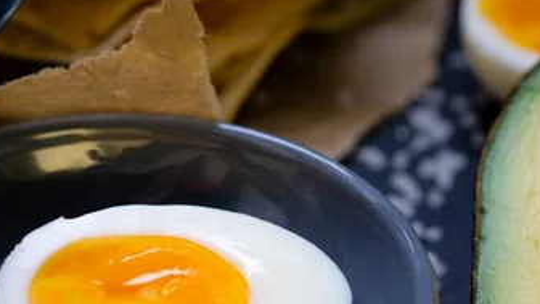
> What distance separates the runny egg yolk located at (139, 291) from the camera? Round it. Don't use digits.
Twenty-eight centimetres.
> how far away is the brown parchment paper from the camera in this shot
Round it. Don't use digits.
Forty centimetres.
